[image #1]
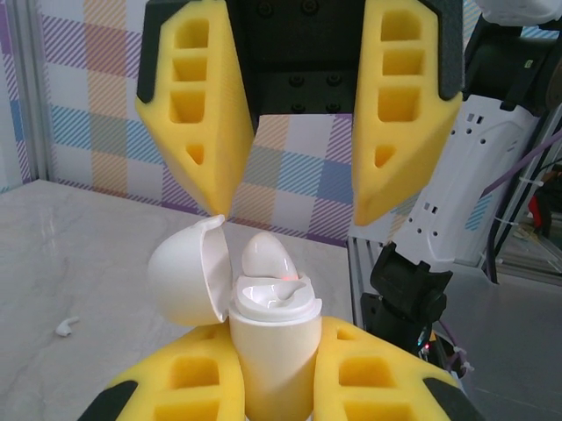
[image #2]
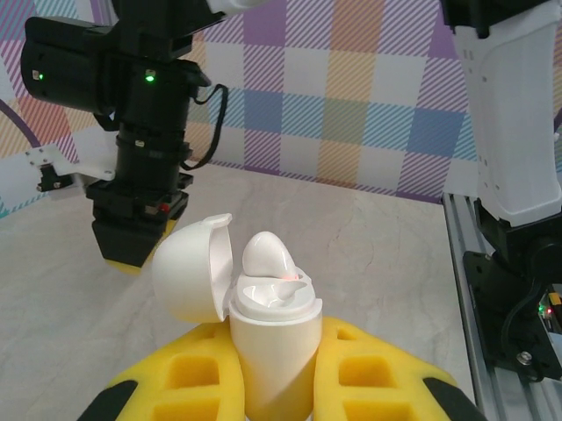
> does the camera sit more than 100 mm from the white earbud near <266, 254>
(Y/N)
N
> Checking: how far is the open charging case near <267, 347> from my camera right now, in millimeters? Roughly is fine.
67 mm
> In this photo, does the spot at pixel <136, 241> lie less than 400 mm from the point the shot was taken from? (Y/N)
Y
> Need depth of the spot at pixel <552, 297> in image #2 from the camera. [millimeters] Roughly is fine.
437 mm
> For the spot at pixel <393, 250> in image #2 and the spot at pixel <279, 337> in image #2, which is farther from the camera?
The spot at pixel <393, 250> in image #2
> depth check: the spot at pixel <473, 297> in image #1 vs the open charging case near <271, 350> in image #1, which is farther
The spot at pixel <473, 297> in image #1
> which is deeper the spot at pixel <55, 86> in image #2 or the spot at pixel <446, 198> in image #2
The spot at pixel <446, 198> in image #2
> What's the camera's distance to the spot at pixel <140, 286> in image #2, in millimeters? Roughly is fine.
440 mm
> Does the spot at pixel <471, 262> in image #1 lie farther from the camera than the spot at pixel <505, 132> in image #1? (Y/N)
Y
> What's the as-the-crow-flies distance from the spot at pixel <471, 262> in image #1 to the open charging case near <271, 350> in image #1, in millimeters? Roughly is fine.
807 mm
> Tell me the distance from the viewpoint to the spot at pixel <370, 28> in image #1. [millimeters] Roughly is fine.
92 mm
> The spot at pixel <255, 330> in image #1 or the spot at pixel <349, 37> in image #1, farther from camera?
The spot at pixel <349, 37> in image #1
